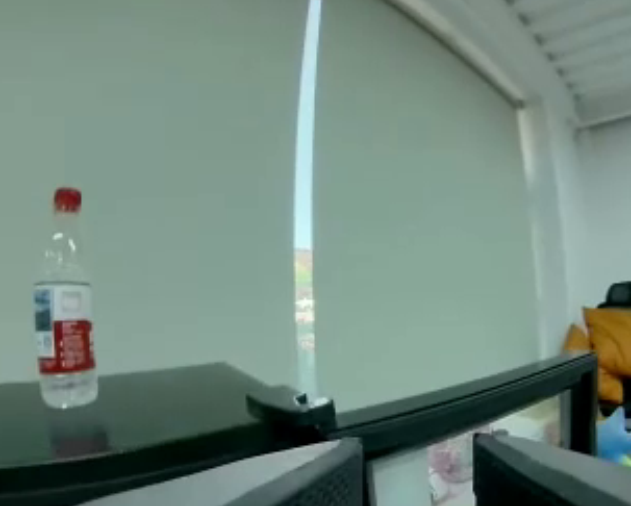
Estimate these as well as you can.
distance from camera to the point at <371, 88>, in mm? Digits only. 1195
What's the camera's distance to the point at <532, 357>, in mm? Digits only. 1646
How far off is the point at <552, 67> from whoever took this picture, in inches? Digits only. 73.1
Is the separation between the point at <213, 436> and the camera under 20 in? Yes
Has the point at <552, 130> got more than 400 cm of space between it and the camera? No
